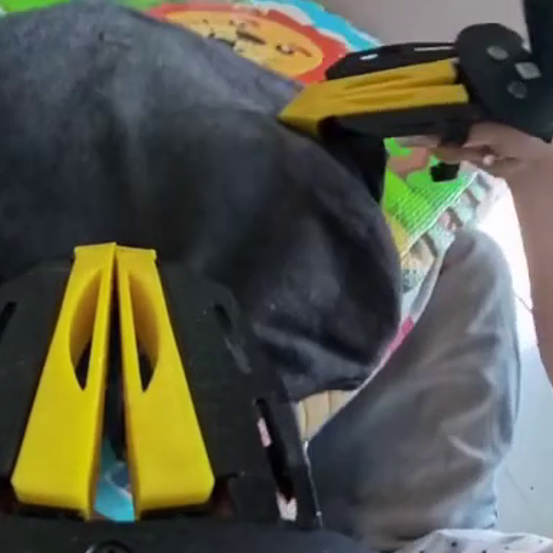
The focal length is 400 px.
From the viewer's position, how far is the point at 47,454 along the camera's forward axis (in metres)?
0.058

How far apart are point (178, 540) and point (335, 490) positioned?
0.511 metres

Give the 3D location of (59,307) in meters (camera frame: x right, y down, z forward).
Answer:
(-0.050, 0.008, 0.085)

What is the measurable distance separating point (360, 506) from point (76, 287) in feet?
1.627

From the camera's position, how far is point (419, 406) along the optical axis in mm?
476

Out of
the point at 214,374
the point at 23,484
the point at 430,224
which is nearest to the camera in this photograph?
the point at 23,484

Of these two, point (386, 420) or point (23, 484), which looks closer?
point (23, 484)

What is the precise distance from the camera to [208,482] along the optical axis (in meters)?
0.065

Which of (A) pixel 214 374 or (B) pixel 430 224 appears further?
(B) pixel 430 224

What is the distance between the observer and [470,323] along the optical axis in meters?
0.478

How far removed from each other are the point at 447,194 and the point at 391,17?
4.946ft

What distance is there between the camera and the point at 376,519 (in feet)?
1.454

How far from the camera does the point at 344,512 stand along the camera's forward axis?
18.61 inches

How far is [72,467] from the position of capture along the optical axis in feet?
0.191

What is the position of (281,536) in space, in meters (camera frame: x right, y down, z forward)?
(0.004, 0.038, 0.055)

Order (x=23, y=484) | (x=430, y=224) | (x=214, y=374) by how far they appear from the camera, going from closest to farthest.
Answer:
(x=23, y=484)
(x=214, y=374)
(x=430, y=224)

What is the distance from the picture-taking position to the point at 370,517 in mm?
448

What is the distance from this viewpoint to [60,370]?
7.2 cm

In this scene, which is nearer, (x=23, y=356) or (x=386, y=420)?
(x=23, y=356)

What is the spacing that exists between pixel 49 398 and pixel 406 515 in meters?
0.490

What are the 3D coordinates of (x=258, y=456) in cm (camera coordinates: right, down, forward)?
(-0.2, 3.2, 7.1)

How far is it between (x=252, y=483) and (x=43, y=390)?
43mm
